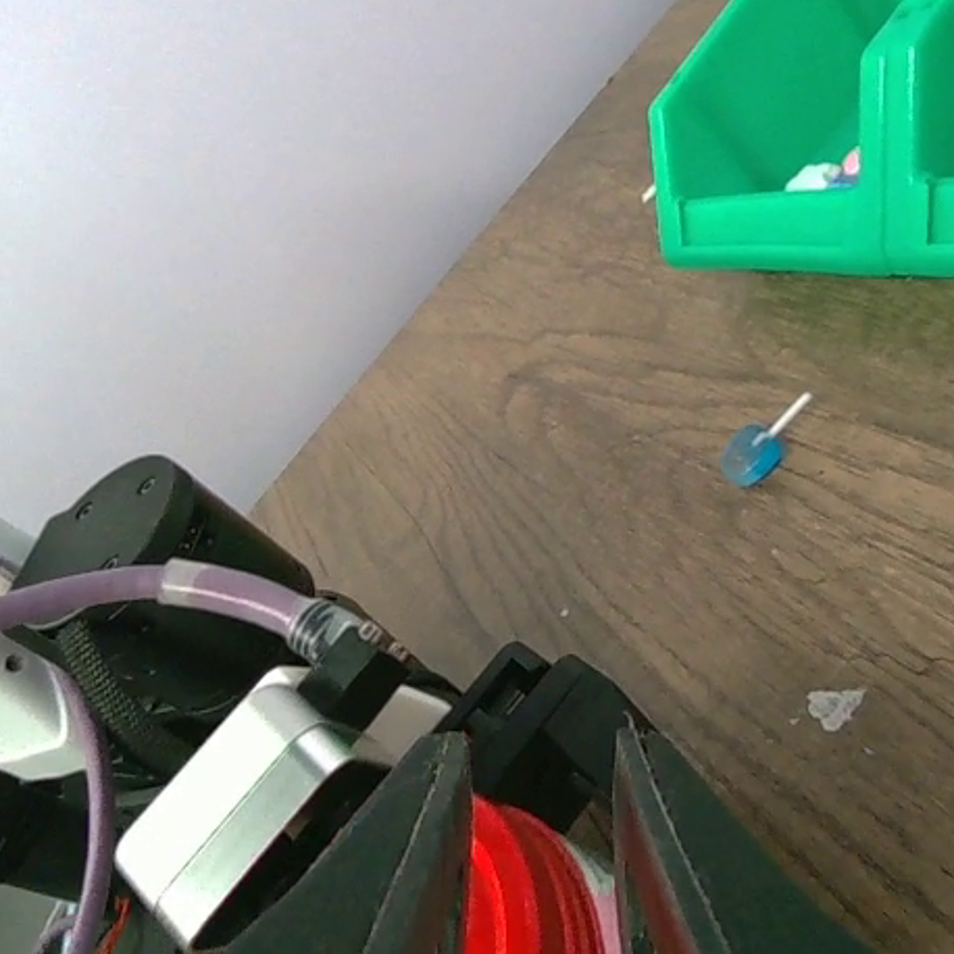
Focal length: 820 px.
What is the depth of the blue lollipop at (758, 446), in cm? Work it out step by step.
Actual span ≈ 4.2 cm
Edge pixels: (727, 478), (811, 394)
Span in the image = √((811 - 727)² + (478 - 394)²) = 119 px
Distance from the camera = focal length · actual span / span in the image = 820 · 4.2 / 119 = 28.9 cm
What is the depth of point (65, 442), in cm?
63.2
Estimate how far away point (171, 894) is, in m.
0.135
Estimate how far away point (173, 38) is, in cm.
56.6
